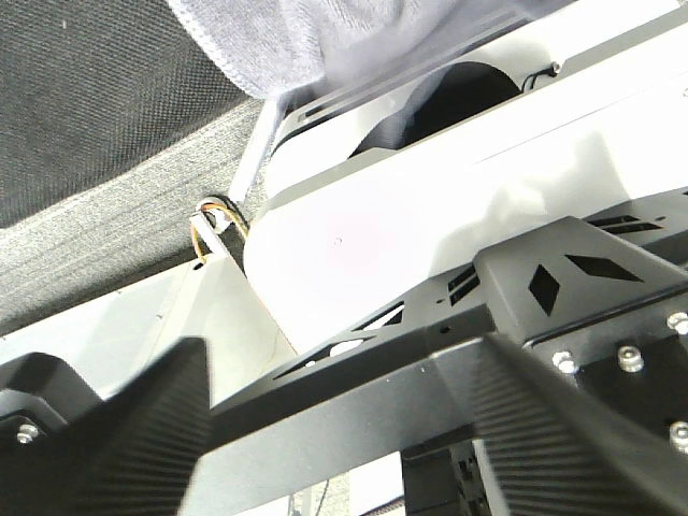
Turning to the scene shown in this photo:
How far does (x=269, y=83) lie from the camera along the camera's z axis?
0.207 metres

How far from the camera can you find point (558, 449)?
0.268ft

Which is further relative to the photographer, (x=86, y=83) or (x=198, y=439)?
(x=86, y=83)

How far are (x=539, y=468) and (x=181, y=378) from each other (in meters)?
0.064

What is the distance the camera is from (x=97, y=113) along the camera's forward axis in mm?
218

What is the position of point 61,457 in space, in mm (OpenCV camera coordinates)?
(-37, 30, 72)

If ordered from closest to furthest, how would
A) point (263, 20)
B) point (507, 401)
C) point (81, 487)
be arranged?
point (81, 487)
point (507, 401)
point (263, 20)

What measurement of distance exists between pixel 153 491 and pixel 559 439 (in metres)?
0.065

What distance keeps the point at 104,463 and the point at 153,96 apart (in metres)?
0.175

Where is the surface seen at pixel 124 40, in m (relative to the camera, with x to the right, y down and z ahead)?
(-0.083, -0.074, 0.203)

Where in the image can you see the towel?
(313, 37)

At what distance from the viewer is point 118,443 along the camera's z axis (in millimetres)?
75

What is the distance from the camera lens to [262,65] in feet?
0.666

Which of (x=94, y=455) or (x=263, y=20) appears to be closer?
(x=94, y=455)

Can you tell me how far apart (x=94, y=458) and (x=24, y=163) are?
19.9 cm

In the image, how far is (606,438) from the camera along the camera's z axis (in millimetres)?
78

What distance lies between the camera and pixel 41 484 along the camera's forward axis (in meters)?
0.065

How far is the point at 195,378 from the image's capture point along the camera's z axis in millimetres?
106
